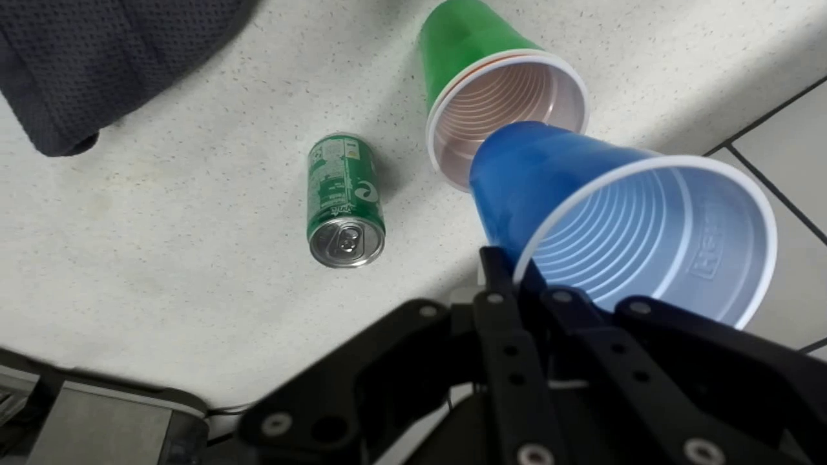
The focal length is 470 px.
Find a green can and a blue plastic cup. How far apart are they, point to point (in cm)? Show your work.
Green can: pixel (345, 223), depth: about 33.3 cm
Blue plastic cup: pixel (636, 221), depth: about 20.1 cm
Offset across the image: about 14.3 cm
Depth offset = 33.3 - 20.1 = 13.2 cm
Distance = sqrt(offset across the image^2 + depth offset^2) = sqrt(14.3^2 + 13.2^2) = 19.5 cm
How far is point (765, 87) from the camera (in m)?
0.427
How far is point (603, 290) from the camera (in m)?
0.201
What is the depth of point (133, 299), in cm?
51.4
